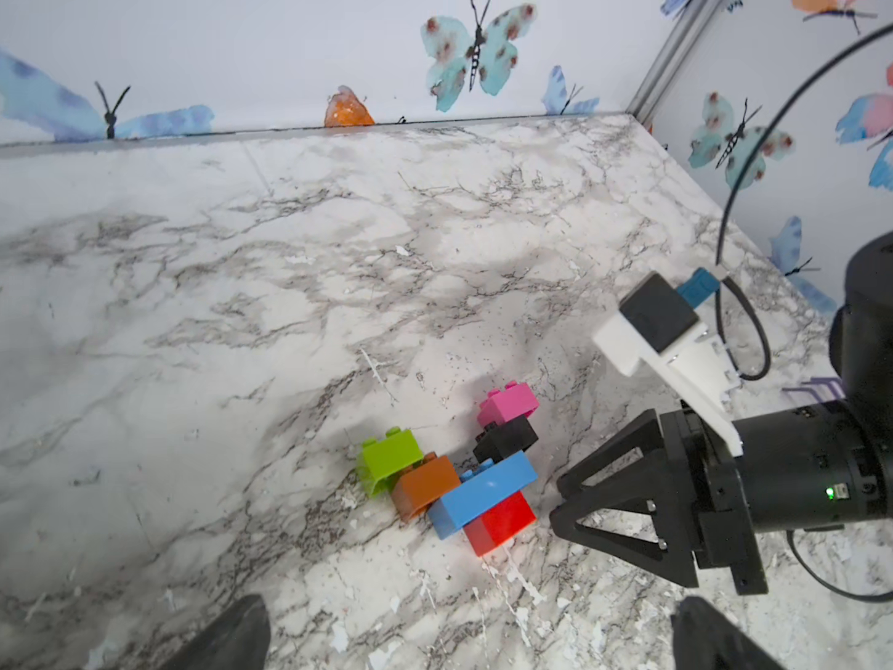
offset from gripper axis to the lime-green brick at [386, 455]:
4.6 centimetres to the left, then 5.6 centimetres down.
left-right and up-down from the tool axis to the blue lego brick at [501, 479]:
2.0 centimetres to the right, then 7.5 centimetres down.
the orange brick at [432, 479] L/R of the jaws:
Left.
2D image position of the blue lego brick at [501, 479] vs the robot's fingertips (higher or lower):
Higher.
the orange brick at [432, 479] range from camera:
23.8 centimetres.
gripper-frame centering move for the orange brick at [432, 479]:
2.0 centimetres to the left, then 6.8 centimetres down.
